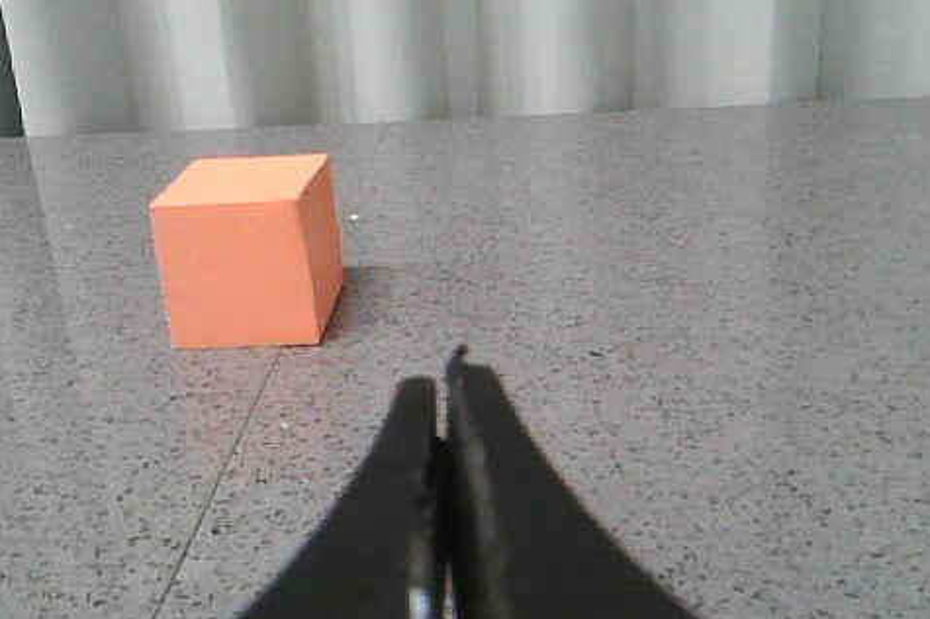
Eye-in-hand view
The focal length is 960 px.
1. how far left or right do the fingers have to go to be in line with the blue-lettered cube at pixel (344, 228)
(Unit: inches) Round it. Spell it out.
No blue-lettered cube in view
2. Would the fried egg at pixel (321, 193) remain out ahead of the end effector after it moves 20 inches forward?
Not in frame
